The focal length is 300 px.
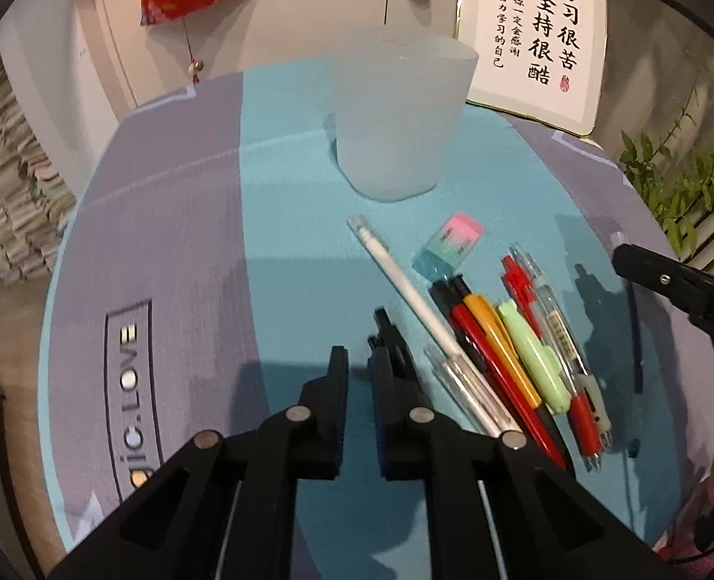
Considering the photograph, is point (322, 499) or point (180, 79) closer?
point (322, 499)

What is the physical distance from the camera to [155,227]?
16.6 cm

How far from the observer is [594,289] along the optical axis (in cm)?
15.7

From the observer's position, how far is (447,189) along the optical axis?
18.9cm

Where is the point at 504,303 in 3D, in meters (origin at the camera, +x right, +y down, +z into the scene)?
(0.075, 0.007, 0.141)

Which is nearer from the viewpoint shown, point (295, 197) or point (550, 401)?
point (550, 401)

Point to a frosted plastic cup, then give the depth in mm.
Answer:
(401, 119), 127 mm

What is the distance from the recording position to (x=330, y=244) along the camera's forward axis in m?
0.164

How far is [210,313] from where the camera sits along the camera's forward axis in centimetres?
14.2

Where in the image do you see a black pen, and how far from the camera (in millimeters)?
(391,338), 137 millimeters

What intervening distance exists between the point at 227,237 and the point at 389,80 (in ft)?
0.404

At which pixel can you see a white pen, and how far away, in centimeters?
(406, 285), 15.0 centimeters

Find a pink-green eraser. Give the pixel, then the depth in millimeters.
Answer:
(450,246), 154 millimeters

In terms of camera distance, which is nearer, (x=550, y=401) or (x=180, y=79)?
(x=550, y=401)

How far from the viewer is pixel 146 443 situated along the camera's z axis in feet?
0.353

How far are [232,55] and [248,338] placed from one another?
55.3 cm

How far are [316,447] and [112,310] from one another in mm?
158

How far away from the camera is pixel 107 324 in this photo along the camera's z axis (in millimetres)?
134

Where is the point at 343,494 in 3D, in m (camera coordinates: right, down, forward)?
(-0.006, 0.088, 0.107)

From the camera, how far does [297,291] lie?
151mm

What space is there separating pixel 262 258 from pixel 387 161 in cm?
8.7
